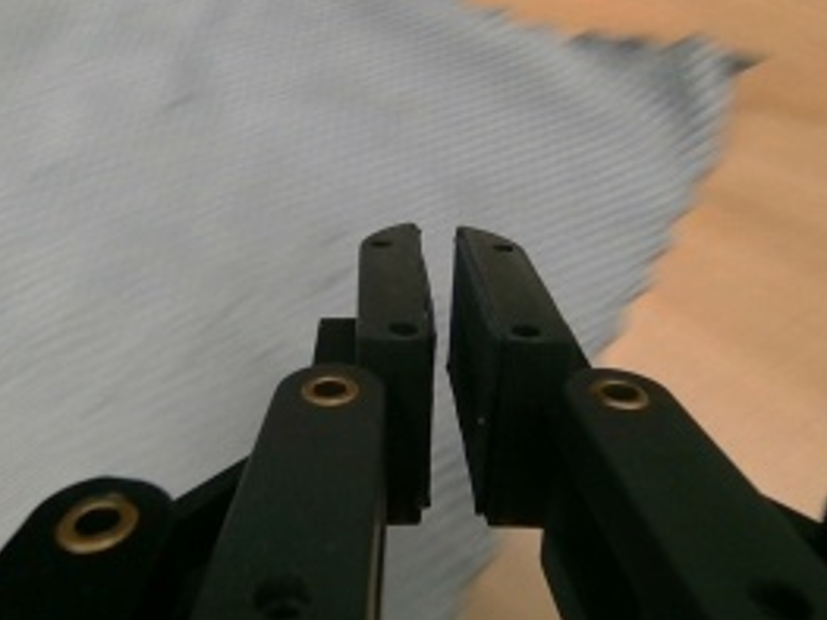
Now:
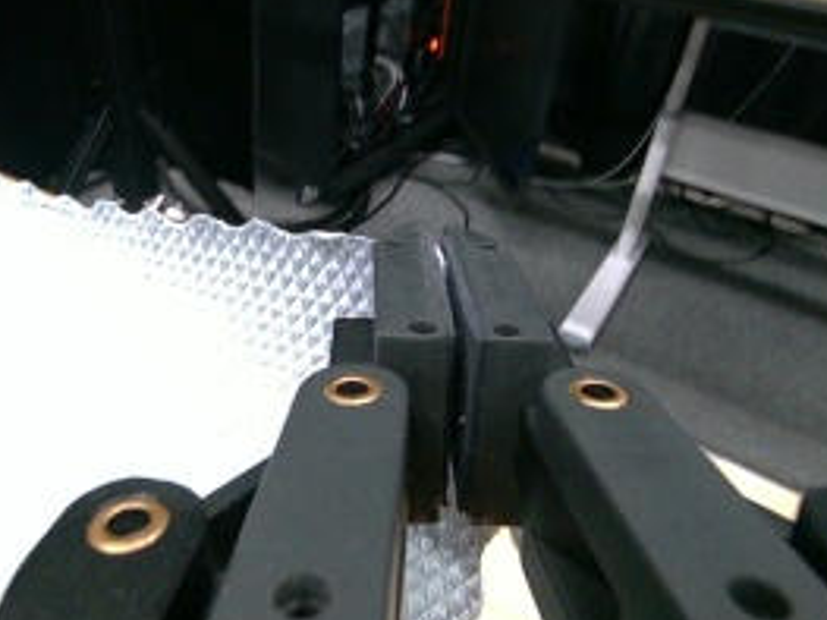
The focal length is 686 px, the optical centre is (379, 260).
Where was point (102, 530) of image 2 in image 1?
on the gripper
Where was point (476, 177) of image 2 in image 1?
out of view
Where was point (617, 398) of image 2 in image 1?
on the gripper
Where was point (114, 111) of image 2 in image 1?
out of view
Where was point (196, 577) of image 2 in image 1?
on the gripper
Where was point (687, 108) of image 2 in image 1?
out of view
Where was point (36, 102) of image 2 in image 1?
out of view
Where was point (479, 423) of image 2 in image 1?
on the gripper
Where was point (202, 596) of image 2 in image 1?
on the gripper
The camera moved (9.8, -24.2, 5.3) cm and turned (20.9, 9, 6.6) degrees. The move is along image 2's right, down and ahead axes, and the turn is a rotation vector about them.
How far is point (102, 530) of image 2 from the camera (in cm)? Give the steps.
Match in image 1: it moves with the camera, so can't triangulate
Depth by eye: about 5.7 cm
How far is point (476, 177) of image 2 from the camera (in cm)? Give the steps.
Match in image 1: out of view, so can't triangulate
Depth by eye: about 188.0 cm
